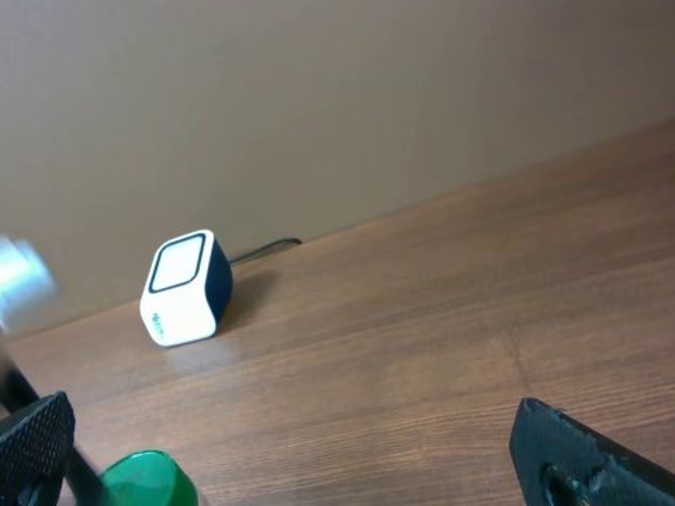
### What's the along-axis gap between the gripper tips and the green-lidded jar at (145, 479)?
Around 0.094 m forward.

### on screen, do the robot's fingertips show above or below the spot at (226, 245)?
The robot's fingertips appear below the spot at (226, 245) in the photo.

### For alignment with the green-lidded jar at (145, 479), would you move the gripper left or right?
Easy: left.

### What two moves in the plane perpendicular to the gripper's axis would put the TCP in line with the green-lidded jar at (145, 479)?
It's 0.078 m left and 0.136 m down.

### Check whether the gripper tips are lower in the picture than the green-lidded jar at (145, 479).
No.

